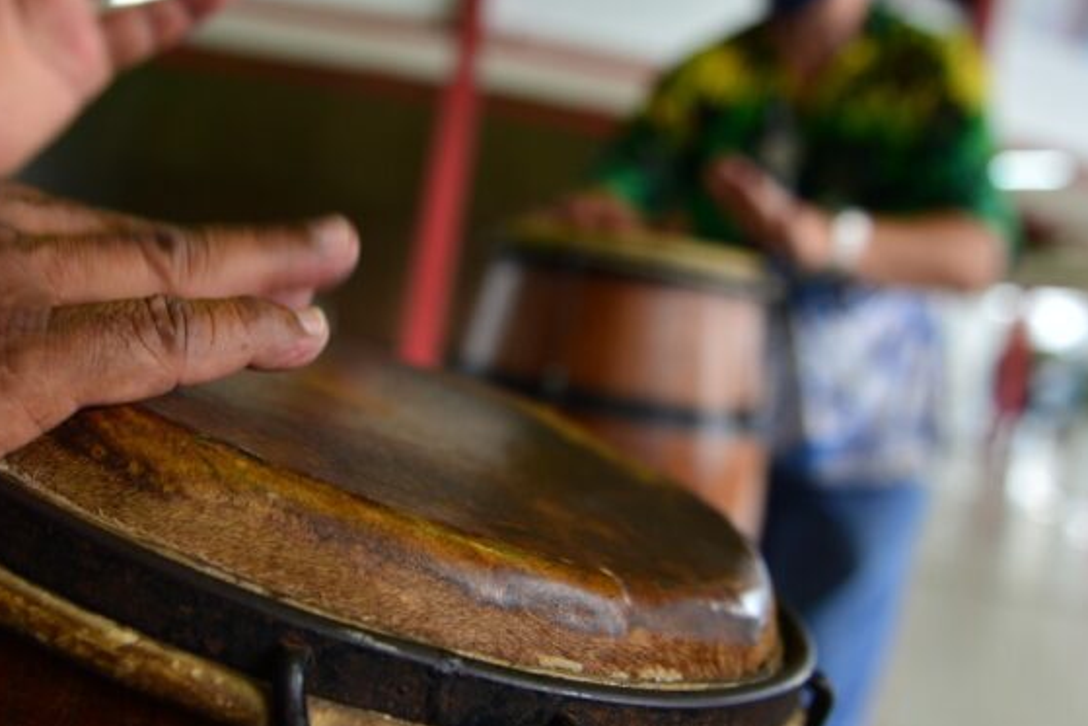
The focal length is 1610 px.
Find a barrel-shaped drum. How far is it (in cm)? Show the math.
Location: (637, 349)
Edge pixels: (497, 257), (763, 436)
Size in pixels = √((763 - 497)² + (436 - 257)²) = 321 px
Physical size ≈ 27.5 cm
Distance from the camera = focal length · physical size / size in pixels = 1610 · 27.5 / 321 = 137.9 cm
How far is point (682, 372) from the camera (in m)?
1.359
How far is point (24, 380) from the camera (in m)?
0.567
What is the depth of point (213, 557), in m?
0.554
